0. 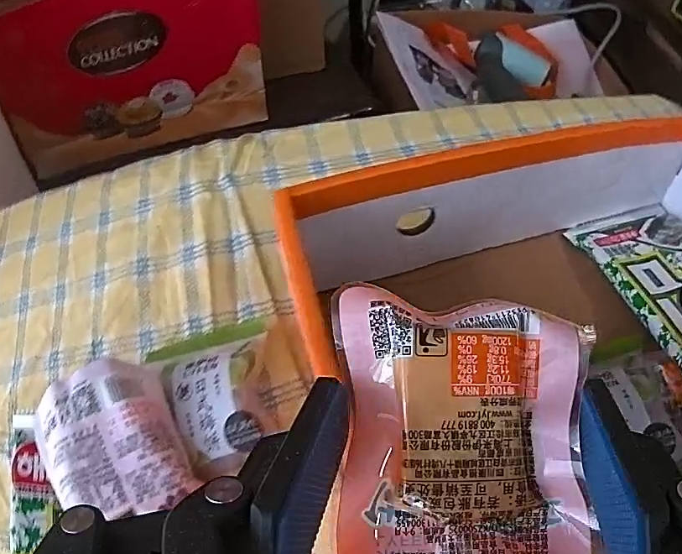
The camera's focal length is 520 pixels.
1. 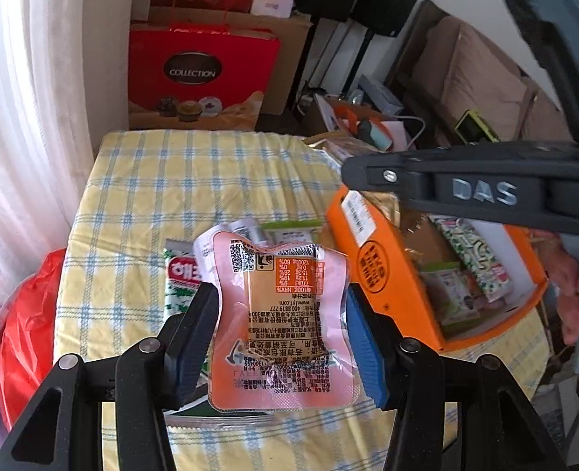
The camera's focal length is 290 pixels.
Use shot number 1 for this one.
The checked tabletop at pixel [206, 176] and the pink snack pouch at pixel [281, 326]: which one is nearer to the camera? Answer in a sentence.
In the depth comparison of the checked tabletop at pixel [206, 176] and the pink snack pouch at pixel [281, 326], the closer one is the pink snack pouch.
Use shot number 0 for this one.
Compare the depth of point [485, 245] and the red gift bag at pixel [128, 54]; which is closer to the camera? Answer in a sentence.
Looking at point [485, 245] and the red gift bag at pixel [128, 54], the camera sits closer to point [485, 245].
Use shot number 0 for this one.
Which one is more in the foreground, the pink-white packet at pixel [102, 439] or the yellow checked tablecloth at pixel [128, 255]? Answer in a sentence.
Looking at the pink-white packet at pixel [102, 439] and the yellow checked tablecloth at pixel [128, 255], the camera sits closer to the pink-white packet.
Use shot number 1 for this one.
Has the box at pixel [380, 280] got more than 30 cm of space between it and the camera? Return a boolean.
false
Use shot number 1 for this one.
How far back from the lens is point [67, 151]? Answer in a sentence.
Judging by eye, point [67, 151] is 22.2 cm from the camera.
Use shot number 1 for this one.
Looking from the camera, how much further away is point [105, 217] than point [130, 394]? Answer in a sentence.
Point [105, 217] is more remote from the camera than point [130, 394] by 16.5 cm.
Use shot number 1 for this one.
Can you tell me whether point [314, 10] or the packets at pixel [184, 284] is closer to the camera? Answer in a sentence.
Of the two, point [314, 10] and the packets at pixel [184, 284], the one nearest the camera is the packets at pixel [184, 284].
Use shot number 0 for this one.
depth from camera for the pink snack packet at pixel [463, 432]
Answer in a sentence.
The distance between the lens and the pink snack packet at pixel [463, 432] is 11.1 cm.
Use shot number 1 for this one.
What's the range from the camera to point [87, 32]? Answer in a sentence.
The estimated depth of point [87, 32] from the camera is 17.3 cm.
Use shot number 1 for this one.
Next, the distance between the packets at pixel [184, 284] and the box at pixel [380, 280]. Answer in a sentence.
The packets at pixel [184, 284] and the box at pixel [380, 280] are 14.5 cm apart.
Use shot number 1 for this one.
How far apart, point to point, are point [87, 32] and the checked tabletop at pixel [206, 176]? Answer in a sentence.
Point [87, 32] and the checked tabletop at pixel [206, 176] sit about 20.2 cm from each other.
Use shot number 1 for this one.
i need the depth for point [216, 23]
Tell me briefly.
In camera coordinates, point [216, 23] has a depth of 44.3 cm.
